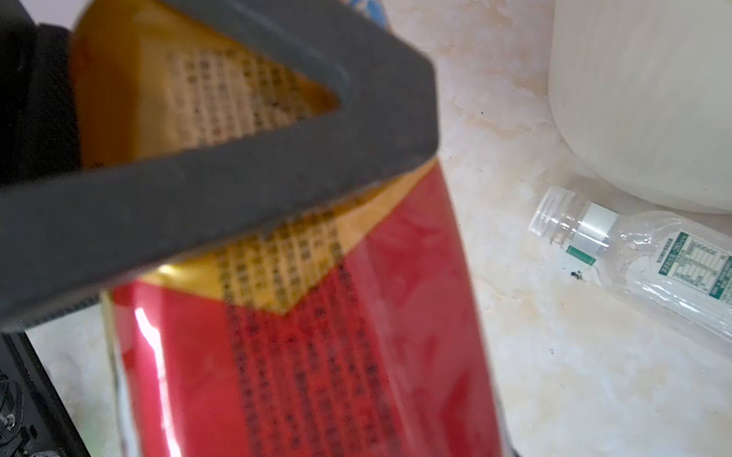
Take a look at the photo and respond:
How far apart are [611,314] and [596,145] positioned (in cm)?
11.9

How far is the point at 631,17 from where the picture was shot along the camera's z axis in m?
0.203

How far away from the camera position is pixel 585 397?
1.035 ft

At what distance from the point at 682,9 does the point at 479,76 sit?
0.779ft

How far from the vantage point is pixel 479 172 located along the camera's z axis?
0.380 m

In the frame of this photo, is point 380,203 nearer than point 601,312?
Yes

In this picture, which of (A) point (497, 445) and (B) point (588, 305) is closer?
(A) point (497, 445)

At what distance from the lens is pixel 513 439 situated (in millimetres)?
320

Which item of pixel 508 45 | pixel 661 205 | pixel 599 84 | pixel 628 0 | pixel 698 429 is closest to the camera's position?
pixel 628 0

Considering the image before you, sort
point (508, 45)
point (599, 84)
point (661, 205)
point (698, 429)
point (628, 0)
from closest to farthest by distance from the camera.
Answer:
point (628, 0) → point (599, 84) → point (698, 429) → point (661, 205) → point (508, 45)

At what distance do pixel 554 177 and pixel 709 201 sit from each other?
0.328ft

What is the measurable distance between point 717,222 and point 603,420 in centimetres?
16.2

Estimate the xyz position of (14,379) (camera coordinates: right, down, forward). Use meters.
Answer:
(-0.416, 0.166, 0.451)

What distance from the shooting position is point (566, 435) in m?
0.312

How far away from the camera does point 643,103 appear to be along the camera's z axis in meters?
0.242

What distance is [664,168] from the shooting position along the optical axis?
0.286 meters

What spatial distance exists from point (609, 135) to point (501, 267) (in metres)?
0.123

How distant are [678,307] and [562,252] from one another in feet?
0.278

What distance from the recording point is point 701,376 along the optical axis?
30.3 cm

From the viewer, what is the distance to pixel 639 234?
0.941 ft

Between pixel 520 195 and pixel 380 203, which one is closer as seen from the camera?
pixel 380 203

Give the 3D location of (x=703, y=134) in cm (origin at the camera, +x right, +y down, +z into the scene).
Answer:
(18.3, -4.9, 23.5)

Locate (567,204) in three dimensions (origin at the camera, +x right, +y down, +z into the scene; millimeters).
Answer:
(147, -18, 310)
